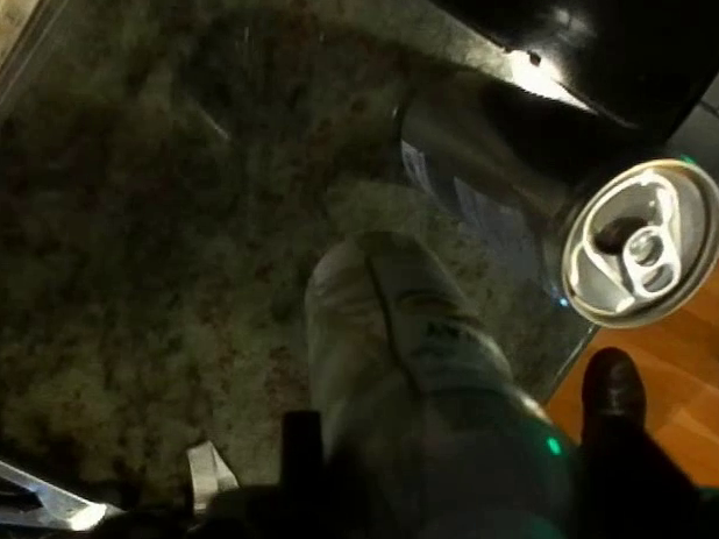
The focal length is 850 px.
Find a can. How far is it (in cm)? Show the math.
Location: (597, 212)
Endpoints: (510, 267), (601, 116)
Size in pixels = √((601 − 510)² + (267 − 116)²) = 176 px
Actual size ≈ 5.8 cm
Depth = focal length × actual size / size in pixels = 850 × 5.8 / 176 = 28.0 cm
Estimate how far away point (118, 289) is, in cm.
39.2
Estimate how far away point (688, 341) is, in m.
1.461
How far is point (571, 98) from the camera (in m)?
0.398
